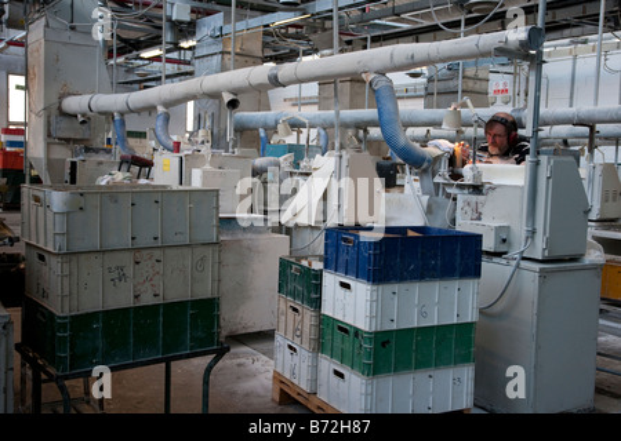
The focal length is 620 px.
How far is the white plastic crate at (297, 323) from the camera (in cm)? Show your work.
Opposite edges: (278, 295), (316, 351)
True size ≈ 40.0 cm
Apparent size = √((316 − 278)² + (351 − 295)²) = 68 px
Depth = focal length × true size / apparent size = 620 × 40.0 / 68 = 364.7 cm
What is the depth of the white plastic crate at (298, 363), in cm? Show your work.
Opposite edges: (275, 334), (316, 392)
True size ≈ 41.9 cm
Apparent size = √((316 − 275)² + (392 − 334)²) = 71 px
Depth = focal length × true size / apparent size = 620 × 41.9 / 71 = 365.9 cm
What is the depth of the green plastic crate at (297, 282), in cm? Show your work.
Opposite edges: (311, 256), (312, 308)
True size ≈ 31.0 cm
Apparent size = √((312 − 311)² + (308 − 256)²) = 52 px
Depth = focal length × true size / apparent size = 620 × 31.0 / 52 = 369.6 cm
